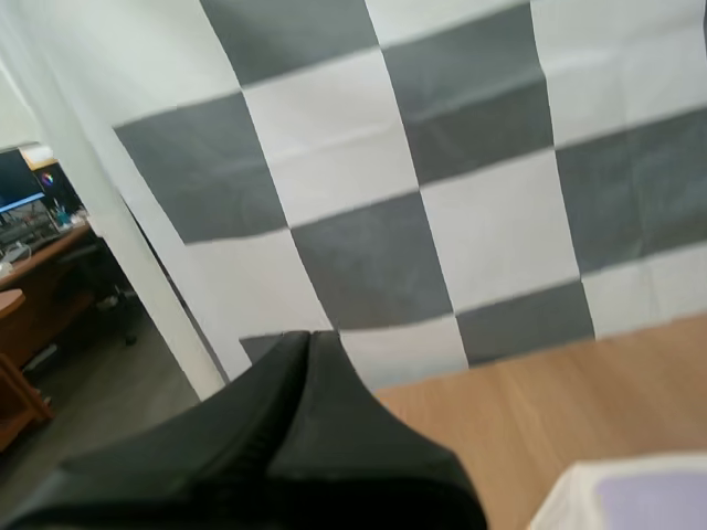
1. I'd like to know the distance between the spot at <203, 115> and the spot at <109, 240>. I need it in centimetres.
18 cm
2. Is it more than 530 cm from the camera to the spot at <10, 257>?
no
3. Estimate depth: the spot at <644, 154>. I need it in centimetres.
47 cm
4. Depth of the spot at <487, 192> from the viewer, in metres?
0.49 m
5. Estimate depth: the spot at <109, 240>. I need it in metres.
0.48 m
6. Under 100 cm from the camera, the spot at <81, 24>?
yes
